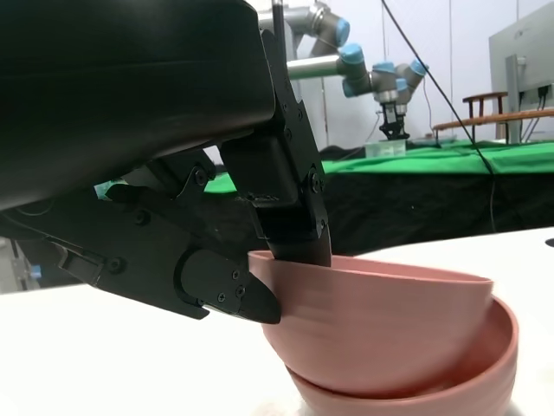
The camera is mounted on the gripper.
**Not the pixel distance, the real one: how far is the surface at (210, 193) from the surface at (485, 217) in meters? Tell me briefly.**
Somewhere around 0.673 meters.

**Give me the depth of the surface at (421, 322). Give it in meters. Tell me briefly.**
0.129 meters.

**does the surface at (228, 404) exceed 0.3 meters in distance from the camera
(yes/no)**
No.

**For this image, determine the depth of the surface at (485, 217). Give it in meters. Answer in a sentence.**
The depth is 0.836 meters.

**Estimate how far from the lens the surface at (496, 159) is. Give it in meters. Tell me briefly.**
Approximately 0.825 meters.

